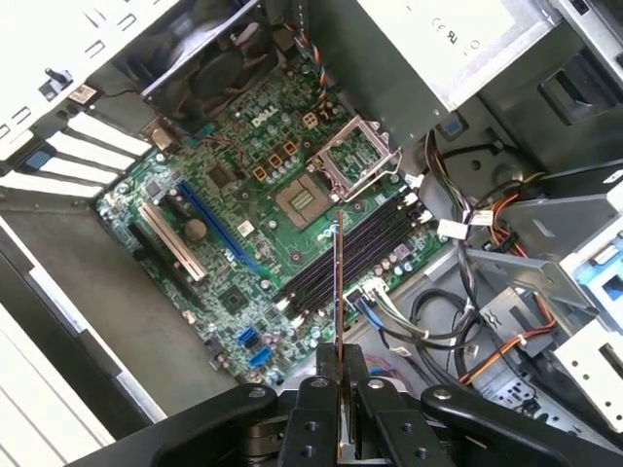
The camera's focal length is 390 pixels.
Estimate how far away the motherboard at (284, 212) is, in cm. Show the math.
Real size ≈ 24.7 cm
Opposite edges: (170, 300), (383, 138)
Size in pixels = sqrt((383 - 170)^2 + (300 - 138)^2) = 268 px
Depth = focal length * real size / size in pixels = 390 * 24.7 / 268 = 35.9 cm
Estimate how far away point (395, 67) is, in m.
0.235
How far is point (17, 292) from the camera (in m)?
0.209
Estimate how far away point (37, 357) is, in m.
0.386
